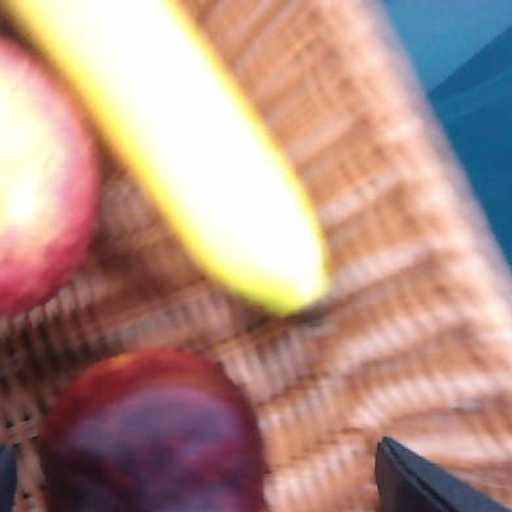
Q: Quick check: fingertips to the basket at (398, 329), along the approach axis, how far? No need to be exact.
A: around 6 cm
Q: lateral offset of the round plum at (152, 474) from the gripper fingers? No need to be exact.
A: 1 cm left
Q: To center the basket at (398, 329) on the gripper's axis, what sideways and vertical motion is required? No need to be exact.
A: 6 cm right, then 1 cm up
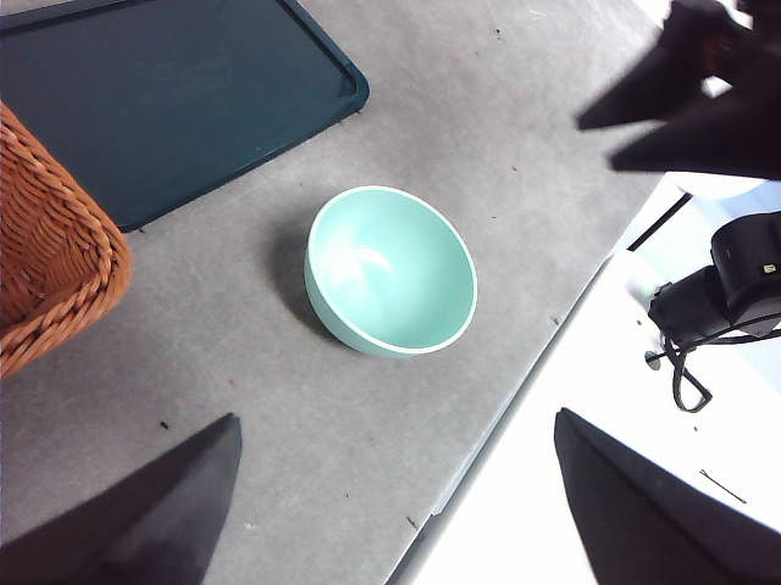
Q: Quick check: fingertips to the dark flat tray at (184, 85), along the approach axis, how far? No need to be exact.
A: around 32 cm
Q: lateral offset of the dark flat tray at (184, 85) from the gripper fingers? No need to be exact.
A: 16 cm left
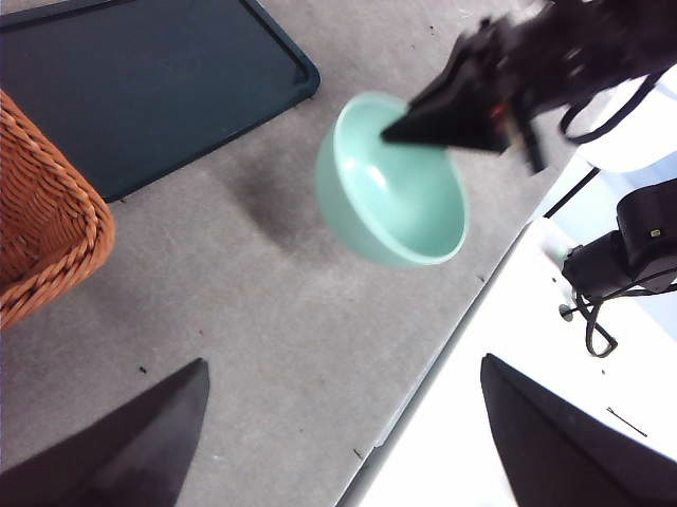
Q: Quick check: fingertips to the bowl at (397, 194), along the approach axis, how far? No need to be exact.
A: around 28 cm
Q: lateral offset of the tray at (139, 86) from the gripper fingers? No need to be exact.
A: 17 cm left
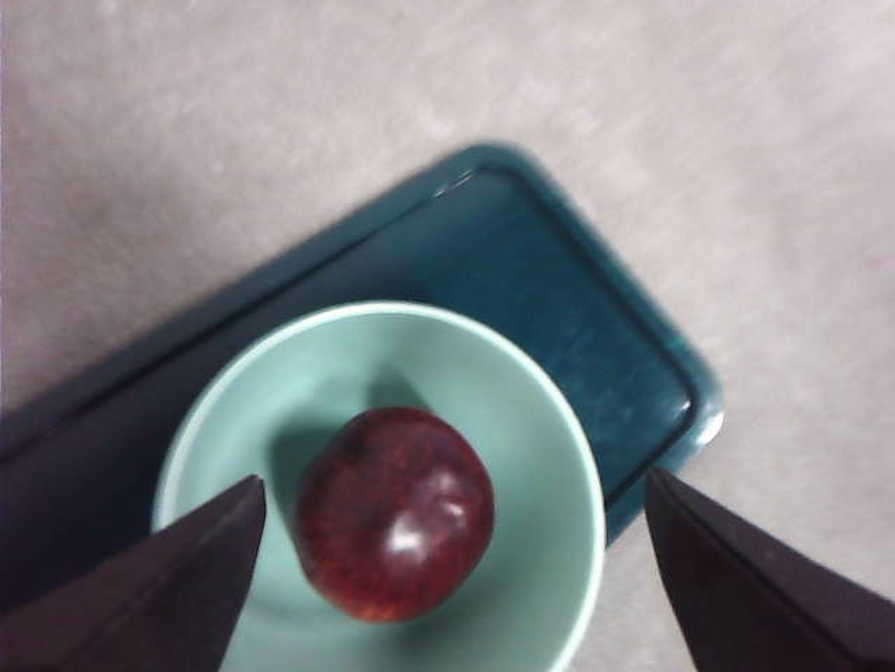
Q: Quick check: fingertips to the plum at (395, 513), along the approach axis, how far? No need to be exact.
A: around 4 cm
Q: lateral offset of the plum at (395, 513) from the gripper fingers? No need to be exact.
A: 2 cm left
